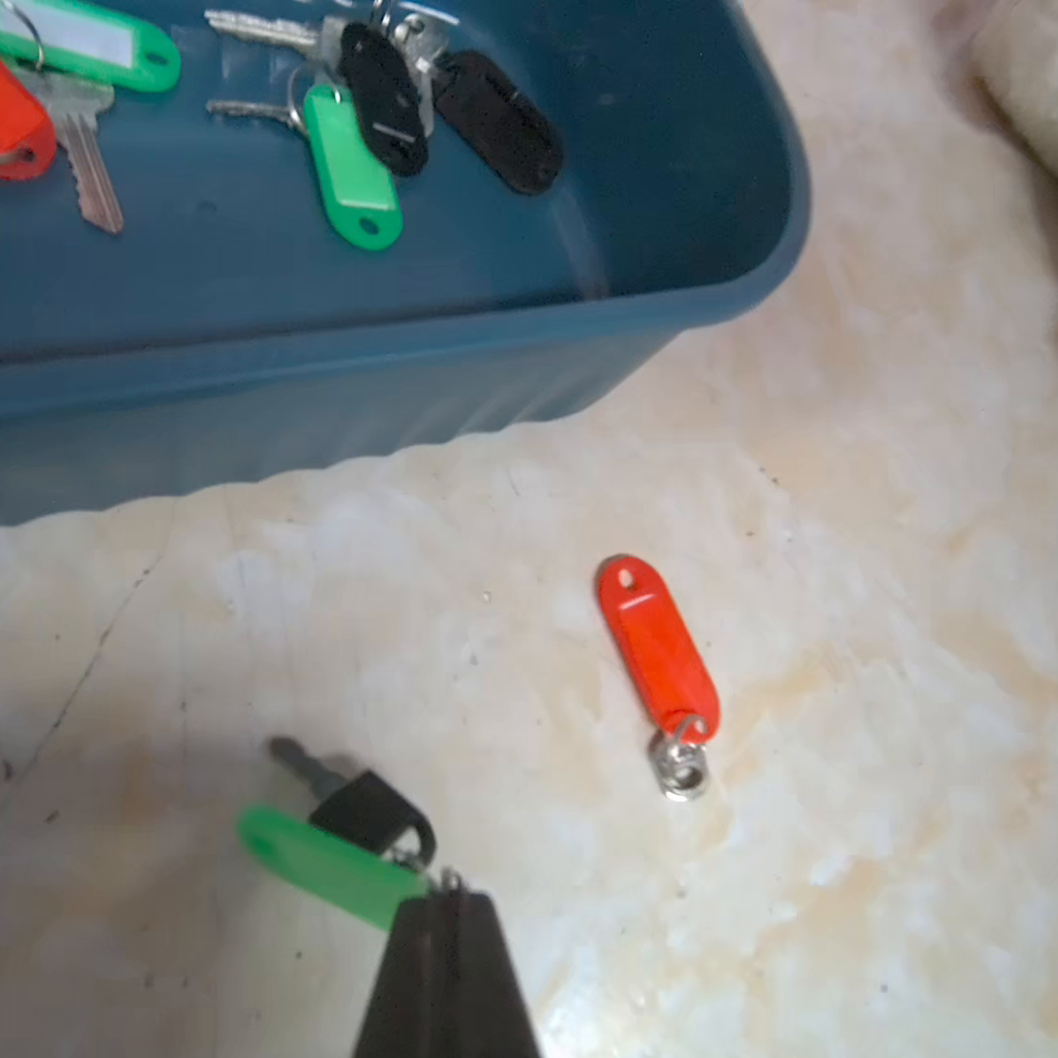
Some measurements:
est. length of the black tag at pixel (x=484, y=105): 0.049 meters
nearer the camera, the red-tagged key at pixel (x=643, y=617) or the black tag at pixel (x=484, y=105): the red-tagged key
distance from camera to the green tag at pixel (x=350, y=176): 0.177 meters
